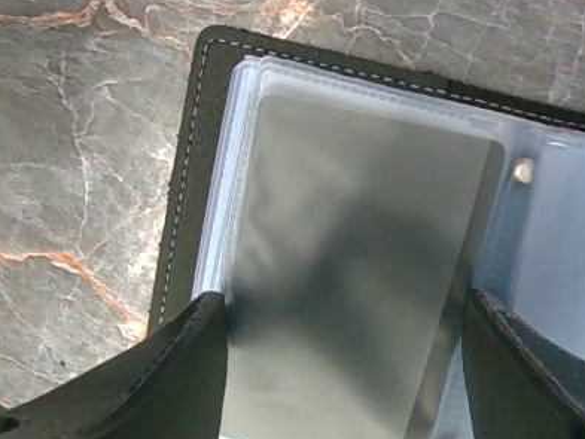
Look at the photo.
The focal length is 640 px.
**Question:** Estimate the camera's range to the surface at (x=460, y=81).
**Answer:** It's roughly 5.6 inches from the lens.

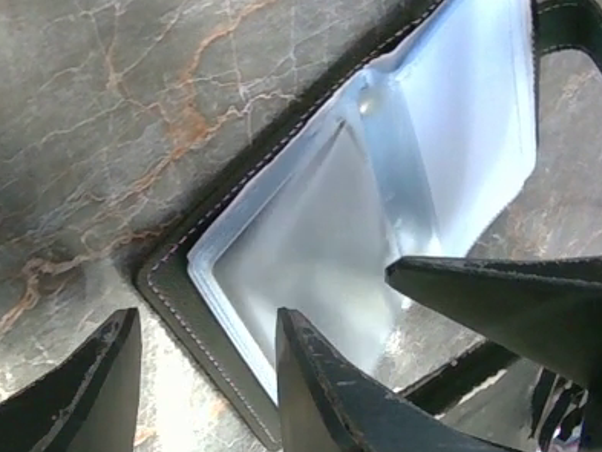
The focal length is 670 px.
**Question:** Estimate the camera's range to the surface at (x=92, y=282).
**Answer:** It's roughly 5.7 inches from the lens.

